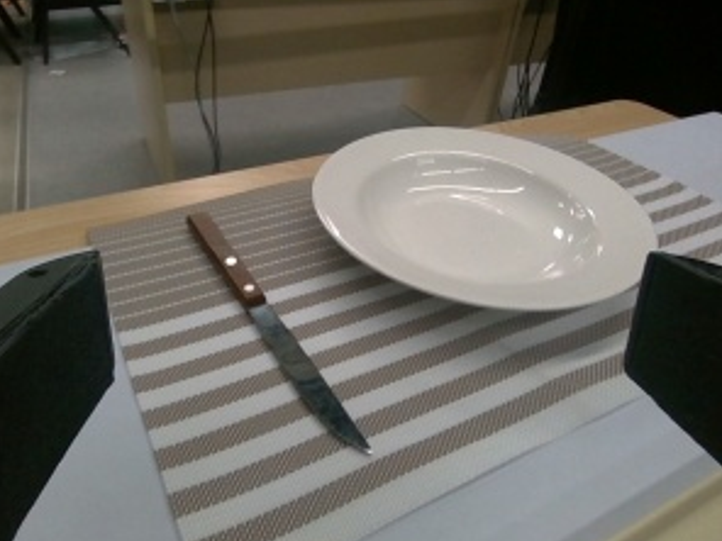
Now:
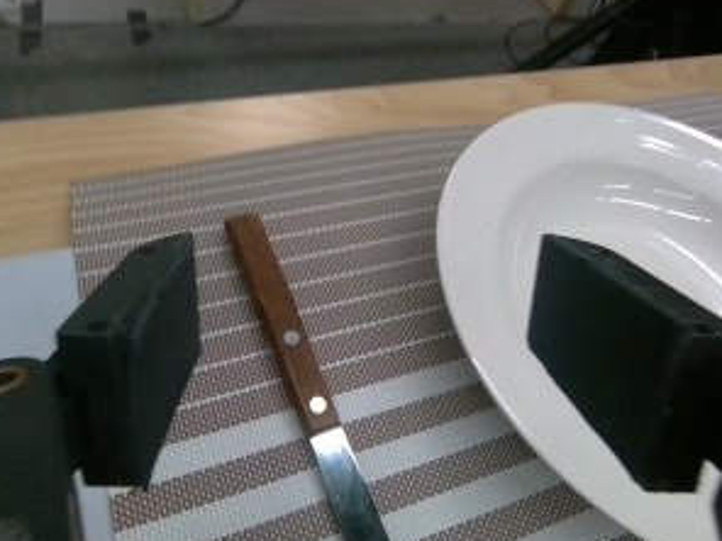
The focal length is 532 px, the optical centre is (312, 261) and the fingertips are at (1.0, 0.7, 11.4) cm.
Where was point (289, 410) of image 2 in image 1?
[234, 300]
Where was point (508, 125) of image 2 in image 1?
[354, 146]
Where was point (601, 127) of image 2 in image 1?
[417, 139]
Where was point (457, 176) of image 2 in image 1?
[323, 172]
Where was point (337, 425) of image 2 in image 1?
[265, 300]
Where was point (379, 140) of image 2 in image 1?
[292, 183]
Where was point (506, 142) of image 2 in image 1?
[354, 154]
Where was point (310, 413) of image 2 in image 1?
[246, 293]
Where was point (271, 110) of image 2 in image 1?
[219, 181]
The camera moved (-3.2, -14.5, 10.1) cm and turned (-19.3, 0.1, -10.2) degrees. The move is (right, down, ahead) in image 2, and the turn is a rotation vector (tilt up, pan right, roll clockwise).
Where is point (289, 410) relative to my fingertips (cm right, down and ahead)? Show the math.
Match in image 1: (234, 300)
Lens distortion: small
Corrected for the turn = (234, 300) rotated by (19.3, -0.1, 10.2) degrees = (241, 103)
Parallax in y = 103 - 410 = -307 px
Pixels from centre = 103 - 261 = -158 px
Depth = (focal length × move down - pixels from centre × move ahead) / parallax = (532 × (-14.5) - (-158) × 10.1) / (-307) = (-7714 - (-1595.8)) / (-307) = -6118.2 / (-307) = 19.9 cm
Right of the camera = (x - centre x) × depth / focal length = (289 - 312) × 19.9 / 532 = -0.9 cm
Down from the camera = (y - centre y) × depth / focal length = (410 - 261) × 19.9 / 532 = 5.6 cm
Offset = (right, down, depth) - fingertips = (-0.9, 5.6, 19.9) - (1.0, 0.7, 11.4) = (-1.9, 4.9, 8.5) cm
Would the fingertips close on that exact spot? no
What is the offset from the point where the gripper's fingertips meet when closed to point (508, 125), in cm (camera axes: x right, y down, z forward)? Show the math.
Match in image 1: (354, 146)
Lens distortion: small
Corrected for the turn = (354, 146) rotated by (19.3, -0.1, 10.2) degrees = (399, -53)
Parallax in y = -53 - 125 = -178 px
Pixels from centre = -53 - 261 = -314 px
Depth = (focal length × move down - pixels from centre × move ahead) / parallax = (532 × (-14.5) - (-314) × 10.1) / (-178) = (-7714 - (-3171.4)) / (-178) = -4542.6 / (-178) = 25.5 cm
Right of the camera = (x - centre x) × depth / focal length = (508 - 312) × 25.5 / 532 = 9.4 cm
Down from the camera = (y - centre y) × depth / focal length = (125 - 261) × 25.5 / 532 = -6.5 cm
Offset = (right, down, depth) - fingertips = (9.4, -6.5, 25.5) - (1.0, 0.7, 11.4) = (8.4, -7.2, 14.1) cm
Would the fingertips close on that exact spot? no
